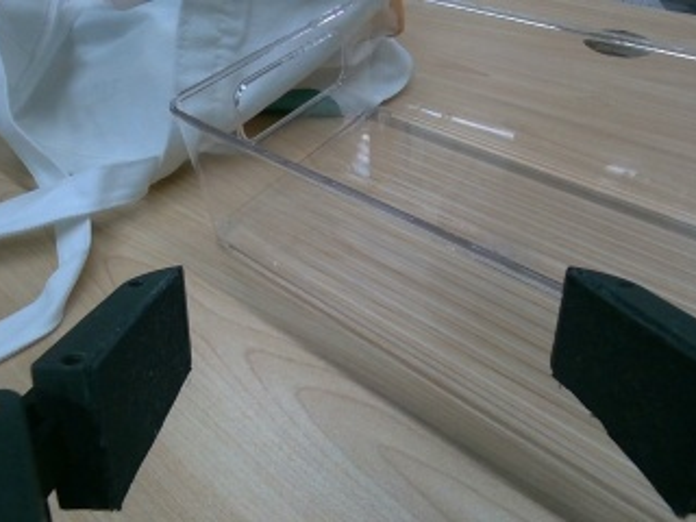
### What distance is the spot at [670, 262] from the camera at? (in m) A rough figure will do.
0.23 m, roughly.

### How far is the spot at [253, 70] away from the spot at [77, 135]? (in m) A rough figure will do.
My estimate is 0.14 m.

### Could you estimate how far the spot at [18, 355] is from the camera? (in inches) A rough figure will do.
Depth: 8 in.

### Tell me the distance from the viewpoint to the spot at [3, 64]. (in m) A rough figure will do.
The depth is 0.26 m.

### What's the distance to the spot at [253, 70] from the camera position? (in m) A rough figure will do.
Around 0.26 m.

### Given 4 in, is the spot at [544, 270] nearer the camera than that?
No.

